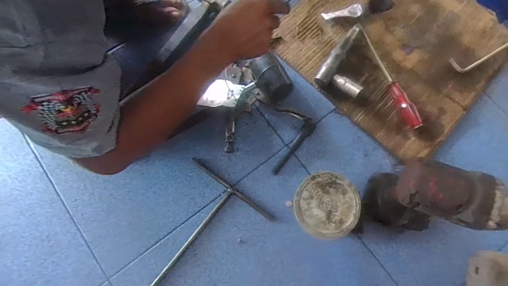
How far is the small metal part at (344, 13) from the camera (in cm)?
60.7
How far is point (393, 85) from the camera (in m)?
0.550
